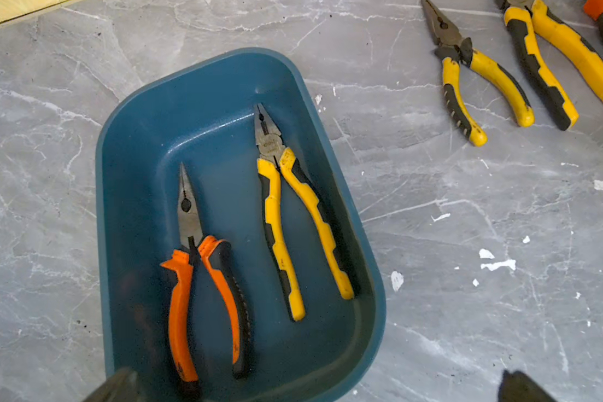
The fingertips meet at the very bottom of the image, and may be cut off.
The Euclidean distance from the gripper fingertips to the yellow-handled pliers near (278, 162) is 22.0 centimeters.
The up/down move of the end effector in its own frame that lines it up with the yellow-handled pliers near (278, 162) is 3.5 centimeters down.
